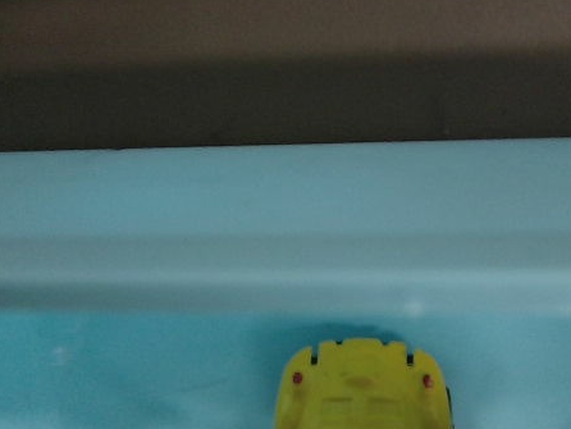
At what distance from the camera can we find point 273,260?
58mm

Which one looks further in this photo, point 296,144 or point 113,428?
point 113,428

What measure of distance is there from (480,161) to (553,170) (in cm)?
1.5

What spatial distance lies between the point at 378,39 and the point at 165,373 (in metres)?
0.112

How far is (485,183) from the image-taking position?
0.288ft

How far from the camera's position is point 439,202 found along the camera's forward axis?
77 mm

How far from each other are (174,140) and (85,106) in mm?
25

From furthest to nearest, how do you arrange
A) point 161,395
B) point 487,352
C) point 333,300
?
1. point 161,395
2. point 487,352
3. point 333,300

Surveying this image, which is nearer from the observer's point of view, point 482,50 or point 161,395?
point 482,50

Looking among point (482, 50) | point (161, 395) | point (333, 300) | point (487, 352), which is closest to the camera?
point (333, 300)

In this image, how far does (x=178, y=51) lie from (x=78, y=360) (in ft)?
0.316

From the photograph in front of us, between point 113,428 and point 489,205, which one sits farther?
point 113,428

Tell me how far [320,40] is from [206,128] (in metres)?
0.037

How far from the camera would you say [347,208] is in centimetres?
7.7

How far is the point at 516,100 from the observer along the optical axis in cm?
14.2

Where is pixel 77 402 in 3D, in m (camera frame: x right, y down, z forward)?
(-0.064, 0.058, 0.186)

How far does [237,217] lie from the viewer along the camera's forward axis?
7.6cm

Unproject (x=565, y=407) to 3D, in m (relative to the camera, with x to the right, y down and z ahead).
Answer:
(0.079, 0.055, 0.161)

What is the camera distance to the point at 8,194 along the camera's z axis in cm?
10.0

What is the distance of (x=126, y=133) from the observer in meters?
0.160

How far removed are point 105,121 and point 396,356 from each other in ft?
0.318

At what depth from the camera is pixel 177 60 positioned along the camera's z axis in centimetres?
15.2

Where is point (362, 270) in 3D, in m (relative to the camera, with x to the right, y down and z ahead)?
(0.007, 0.005, 0.054)
